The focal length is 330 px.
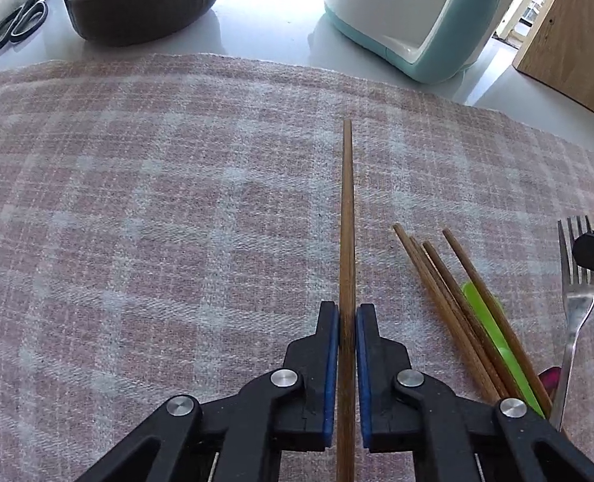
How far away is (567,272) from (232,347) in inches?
7.00

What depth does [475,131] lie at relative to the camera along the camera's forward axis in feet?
0.75

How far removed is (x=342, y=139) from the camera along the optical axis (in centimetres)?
20.0

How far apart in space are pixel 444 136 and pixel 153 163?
0.20 metres

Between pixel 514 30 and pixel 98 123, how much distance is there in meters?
0.52

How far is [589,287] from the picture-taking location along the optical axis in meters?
0.13

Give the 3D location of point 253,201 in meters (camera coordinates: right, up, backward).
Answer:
(-0.023, 0.020, -0.174)

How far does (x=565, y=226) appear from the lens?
5.53 inches

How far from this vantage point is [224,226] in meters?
0.17

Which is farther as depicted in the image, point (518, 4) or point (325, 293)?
point (518, 4)

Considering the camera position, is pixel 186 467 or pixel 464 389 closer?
pixel 186 467

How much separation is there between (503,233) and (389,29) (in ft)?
0.59

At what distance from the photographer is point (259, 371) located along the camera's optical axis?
0.14m

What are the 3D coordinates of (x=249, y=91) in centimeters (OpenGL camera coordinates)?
(-3.5, 10.0, -20.8)

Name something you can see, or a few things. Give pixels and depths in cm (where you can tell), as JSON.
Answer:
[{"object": "fork", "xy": [579, 298], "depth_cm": 13.2}, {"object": "single wooden chopstick", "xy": [346, 233]}, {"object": "green utensil", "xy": [490, 321], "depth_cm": 15.3}, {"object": "plaid cloth", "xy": [127, 222], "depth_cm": 15.8}]

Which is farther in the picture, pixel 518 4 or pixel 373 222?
pixel 518 4

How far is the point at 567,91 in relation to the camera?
1.010 feet

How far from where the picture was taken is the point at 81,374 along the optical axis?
4.87 inches
